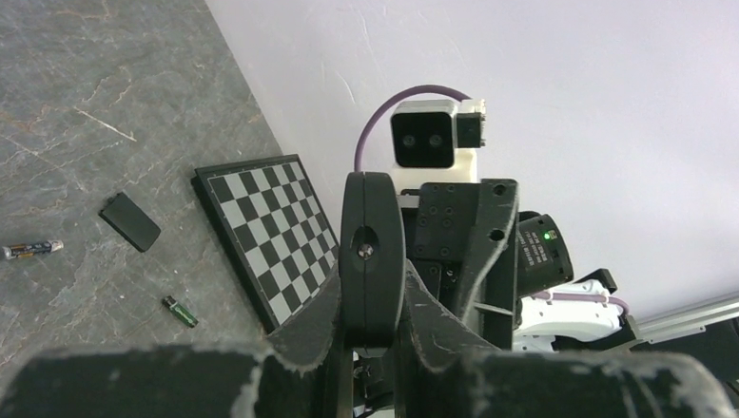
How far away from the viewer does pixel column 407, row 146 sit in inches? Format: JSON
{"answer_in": 11.1}
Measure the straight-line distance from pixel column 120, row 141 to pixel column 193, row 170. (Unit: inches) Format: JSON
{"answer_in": 4.1}
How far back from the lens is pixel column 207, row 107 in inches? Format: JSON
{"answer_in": 24.9}
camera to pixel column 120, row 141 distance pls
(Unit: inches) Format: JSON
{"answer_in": 17.7}
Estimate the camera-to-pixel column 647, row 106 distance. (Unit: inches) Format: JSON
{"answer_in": 27.5}
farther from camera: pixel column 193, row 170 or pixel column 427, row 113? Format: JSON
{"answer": "pixel column 193, row 170"}
